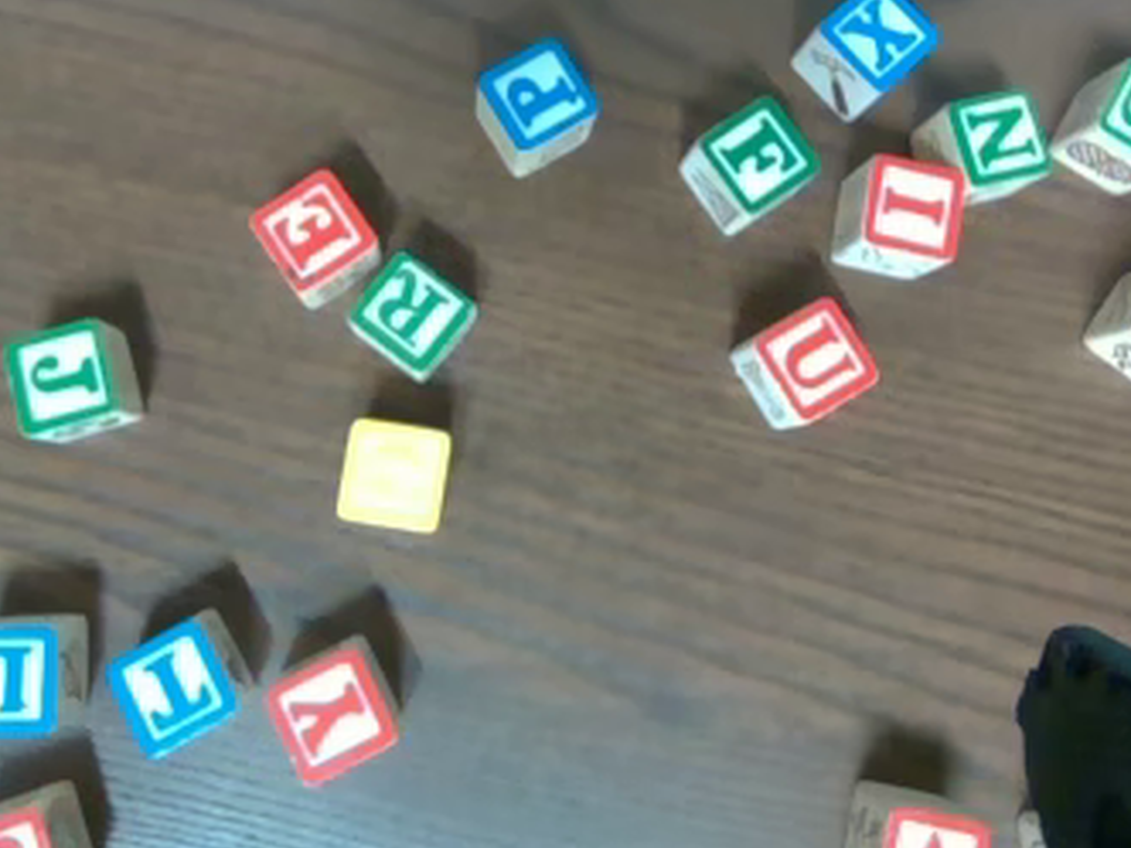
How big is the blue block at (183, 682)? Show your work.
Actual size ≈ 3.1 cm
Opposite edges: (128, 713), (224, 661)
Apparent size = √((224 − 128)² + (713 − 661)²) = 109 px
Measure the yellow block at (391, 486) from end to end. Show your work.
Actual size ≈ 3.0 cm
Opposite edges: (386, 524), (402, 423)
Apparent size = √((402 − 386)² + (524 − 423)²) = 102 px
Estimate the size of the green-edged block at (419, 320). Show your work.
Actual size ≈ 3.1 cm
Opposite edges: (371, 282), (451, 346)
Apparent size = √((451 − 371)² + (346 − 282)²) = 102 px
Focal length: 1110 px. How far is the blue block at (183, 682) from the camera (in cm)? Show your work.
Distance from the camera = focal length × actual size / apparent size = 1110 × 3.1 / 109 = 31.6 cm
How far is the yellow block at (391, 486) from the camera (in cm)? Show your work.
Distance from the camera = focal length × actual size / apparent size = 1110 × 3.0 / 102 = 32.6 cm
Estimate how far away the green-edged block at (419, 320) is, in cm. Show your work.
Distance from the camera = focal length × actual size / apparent size = 1110 × 3.1 / 102 = 33.7 cm
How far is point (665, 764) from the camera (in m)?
0.349
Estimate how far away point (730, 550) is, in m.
0.360
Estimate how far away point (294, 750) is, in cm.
31.8
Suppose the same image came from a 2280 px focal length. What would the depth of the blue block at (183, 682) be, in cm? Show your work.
Distance from the camera = focal length × actual size / apparent size = 2280 × 3.1 / 109 = 64.8 cm
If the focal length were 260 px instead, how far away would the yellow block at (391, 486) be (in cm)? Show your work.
Distance from the camera = focal length × actual size / apparent size = 260 × 3.0 / 102 = 7.6 cm
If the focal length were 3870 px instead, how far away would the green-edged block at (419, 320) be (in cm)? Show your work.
Distance from the camera = focal length × actual size / apparent size = 3870 × 3.1 / 102 = 117.6 cm
